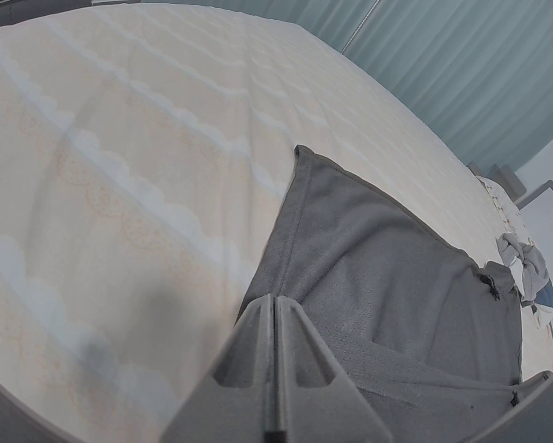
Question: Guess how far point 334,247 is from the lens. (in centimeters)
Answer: about 15.5 centimeters

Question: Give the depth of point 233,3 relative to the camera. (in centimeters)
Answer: about 102.5 centimeters

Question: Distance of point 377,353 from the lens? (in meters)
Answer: about 0.131 meters

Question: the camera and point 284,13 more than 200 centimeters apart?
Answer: no

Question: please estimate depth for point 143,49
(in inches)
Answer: about 7.2 inches

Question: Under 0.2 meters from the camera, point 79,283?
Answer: yes

